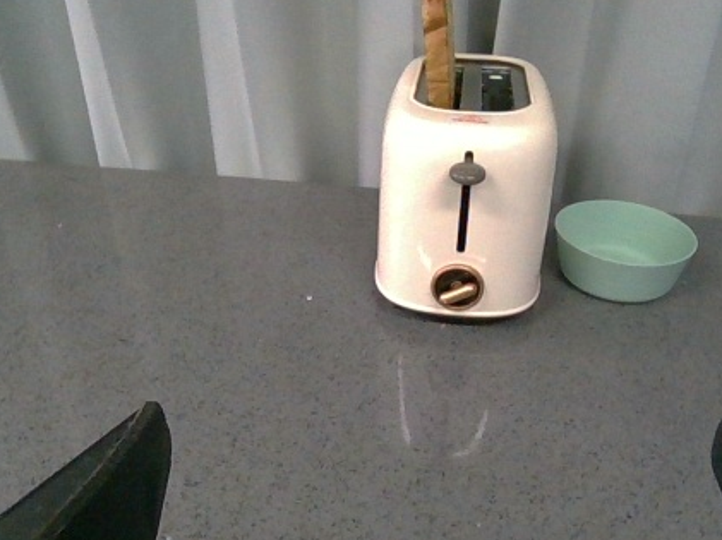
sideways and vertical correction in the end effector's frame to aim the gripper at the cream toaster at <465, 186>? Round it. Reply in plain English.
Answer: To center the cream toaster at <465, 186> on the tool axis, the gripper moves 5 cm to the right and 10 cm down.
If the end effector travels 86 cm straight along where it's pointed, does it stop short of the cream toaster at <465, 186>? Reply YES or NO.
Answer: NO
